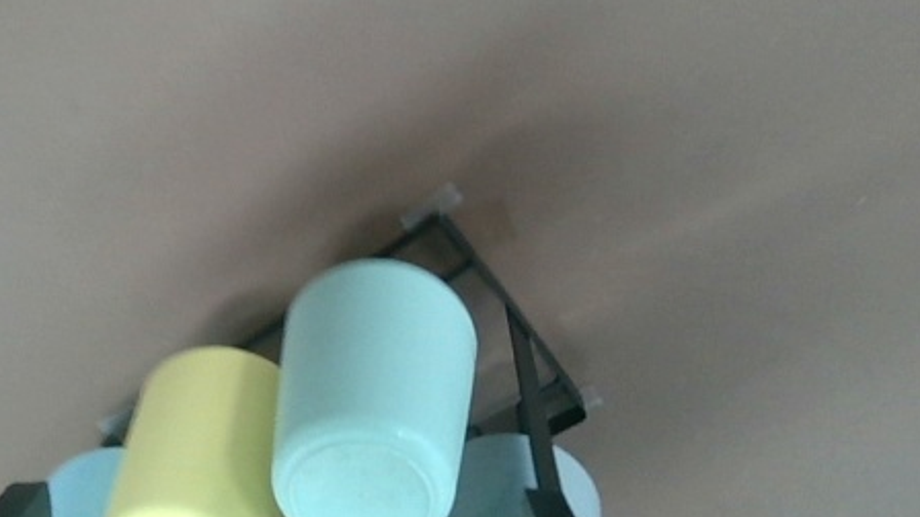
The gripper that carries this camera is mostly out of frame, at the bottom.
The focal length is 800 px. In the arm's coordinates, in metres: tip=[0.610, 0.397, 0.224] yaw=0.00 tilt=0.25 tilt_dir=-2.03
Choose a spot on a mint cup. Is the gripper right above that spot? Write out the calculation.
Mint cup: pixel (372, 409)
Going straight down, the gripper lands at: (350, 266)
Offset right in the picture ≈ 0.012 m
Offset up in the picture ≈ -0.023 m
Picture right, in the arm's axes = (cos(yaw), sin(yaw)) = (cos(0.00), sin(0.00)) = (1.000, 0.000)
Picture up, in the arm's axes = (-sin(yaw), cos(yaw)) = (0.000, 1.000)
Move = offset right × picture right + offset up × picture up = 0.012 × (1.000, 0.000) + (-0.023) × (0.000, 1.000) = (0.012, -0.023) m
New position = tip + move = (0.610, 0.397) + (0.012, -0.023) = (0.622, 0.374) m
Length of the move = √(0.012² + (-0.023)²) = 0.026 m
Lined up (within 0.02 m)? 0.026 ≥ 0.02, so no
